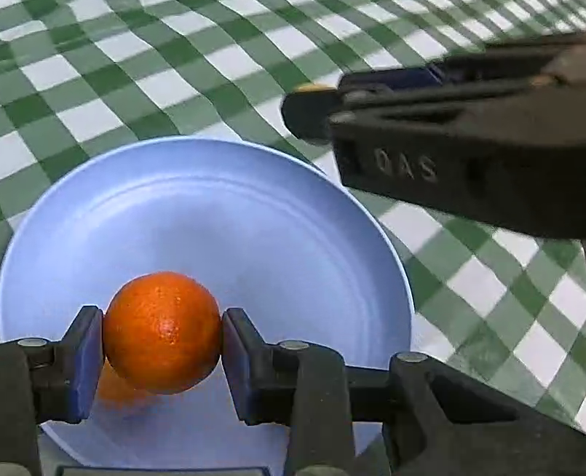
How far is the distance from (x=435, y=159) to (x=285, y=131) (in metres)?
0.266

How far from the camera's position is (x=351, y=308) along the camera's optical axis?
29.1 centimetres

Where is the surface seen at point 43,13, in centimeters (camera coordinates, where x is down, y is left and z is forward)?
(-18.2, 19.6, 37.6)

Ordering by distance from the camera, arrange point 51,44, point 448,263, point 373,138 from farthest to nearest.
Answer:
point 51,44
point 448,263
point 373,138

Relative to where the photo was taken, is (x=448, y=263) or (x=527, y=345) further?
(x=448, y=263)

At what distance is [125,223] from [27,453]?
0.762ft

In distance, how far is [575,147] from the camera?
9.4cm

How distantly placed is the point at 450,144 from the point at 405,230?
0.763 ft

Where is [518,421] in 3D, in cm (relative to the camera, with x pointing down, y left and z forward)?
(2.9, -3.7, 7.8)

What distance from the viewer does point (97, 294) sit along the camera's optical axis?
258 mm

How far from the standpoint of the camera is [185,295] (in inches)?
5.61

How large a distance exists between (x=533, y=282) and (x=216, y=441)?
0.759 ft

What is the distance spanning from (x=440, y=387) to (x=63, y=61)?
1.172ft

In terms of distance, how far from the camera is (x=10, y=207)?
0.903ft

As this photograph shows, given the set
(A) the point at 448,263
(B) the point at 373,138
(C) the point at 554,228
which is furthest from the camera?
(A) the point at 448,263

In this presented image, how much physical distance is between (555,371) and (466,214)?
0.784 ft

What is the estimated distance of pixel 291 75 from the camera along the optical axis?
40.9 cm

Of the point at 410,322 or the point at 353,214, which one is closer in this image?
the point at 410,322

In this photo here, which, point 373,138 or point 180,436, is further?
point 180,436

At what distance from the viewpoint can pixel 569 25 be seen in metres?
0.649

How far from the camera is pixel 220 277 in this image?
0.936 feet

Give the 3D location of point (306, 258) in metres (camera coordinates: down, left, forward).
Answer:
(0.012, -0.007, 0.304)

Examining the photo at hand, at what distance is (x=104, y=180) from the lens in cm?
28.2
